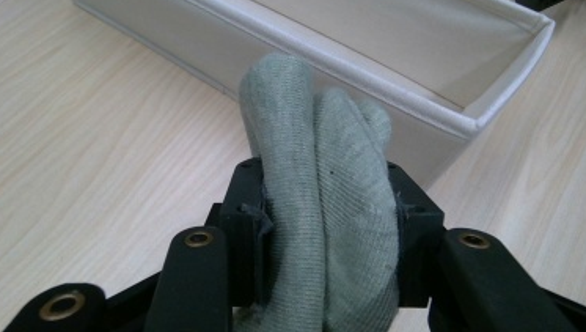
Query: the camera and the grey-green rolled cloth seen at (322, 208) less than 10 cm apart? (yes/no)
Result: Yes
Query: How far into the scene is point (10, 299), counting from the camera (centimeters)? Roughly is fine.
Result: About 23 cm from the camera.
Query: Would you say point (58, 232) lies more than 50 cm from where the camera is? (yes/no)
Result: No
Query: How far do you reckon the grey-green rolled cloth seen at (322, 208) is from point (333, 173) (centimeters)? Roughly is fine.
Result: The distance is about 1 cm.
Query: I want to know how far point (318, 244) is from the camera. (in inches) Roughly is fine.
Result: 3 in from the camera.
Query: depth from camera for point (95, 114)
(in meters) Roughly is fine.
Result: 0.29 m.
